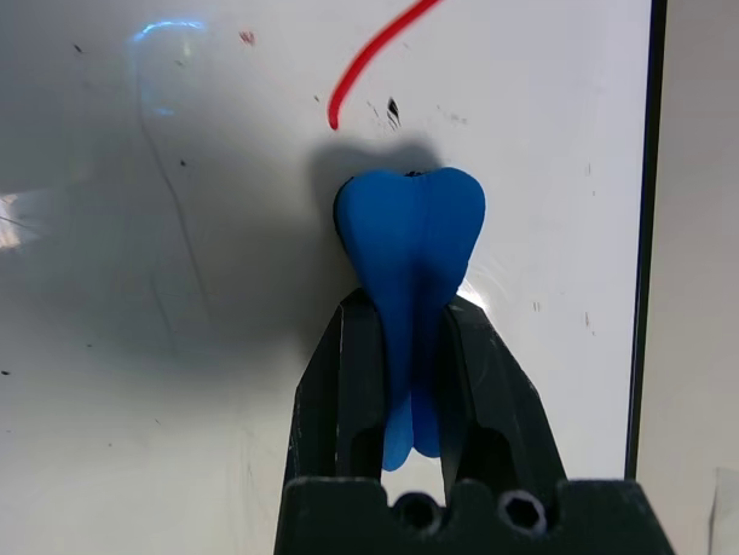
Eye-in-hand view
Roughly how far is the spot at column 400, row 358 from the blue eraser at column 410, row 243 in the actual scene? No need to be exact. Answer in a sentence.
A string stretched from the spot at column 400, row 358 to the blue eraser at column 410, row 243 would measure 0.03 m.
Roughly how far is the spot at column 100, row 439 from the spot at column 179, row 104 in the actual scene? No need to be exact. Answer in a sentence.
A string stretched from the spot at column 100, row 439 to the spot at column 179, row 104 would measure 0.08 m.
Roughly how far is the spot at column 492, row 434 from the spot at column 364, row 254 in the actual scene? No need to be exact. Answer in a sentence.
A string stretched from the spot at column 492, row 434 to the spot at column 364, row 254 would measure 0.05 m.
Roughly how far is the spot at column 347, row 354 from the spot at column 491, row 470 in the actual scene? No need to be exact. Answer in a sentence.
A string stretched from the spot at column 347, row 354 to the spot at column 491, row 470 would measure 0.03 m.
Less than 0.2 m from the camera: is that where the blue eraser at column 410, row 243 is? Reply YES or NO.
YES
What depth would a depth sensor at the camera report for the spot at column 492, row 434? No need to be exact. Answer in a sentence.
The spot at column 492, row 434 is at a depth of 0.08 m.
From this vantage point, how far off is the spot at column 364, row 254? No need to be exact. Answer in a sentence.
The spot at column 364, row 254 has a depth from the camera of 0.11 m.
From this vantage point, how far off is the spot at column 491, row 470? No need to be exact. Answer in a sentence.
Seen from the camera, the spot at column 491, row 470 lies at a depth of 0.08 m.
